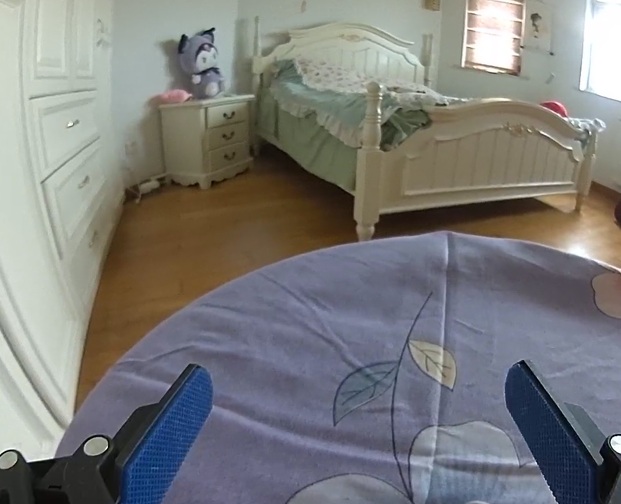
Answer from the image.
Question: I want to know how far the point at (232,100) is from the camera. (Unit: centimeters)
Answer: Close to 240.0 cm.

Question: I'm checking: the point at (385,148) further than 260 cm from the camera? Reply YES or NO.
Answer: NO

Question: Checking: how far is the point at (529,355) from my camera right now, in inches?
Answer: Somewhere near 8.8 in.

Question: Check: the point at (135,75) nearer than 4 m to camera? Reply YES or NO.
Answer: YES

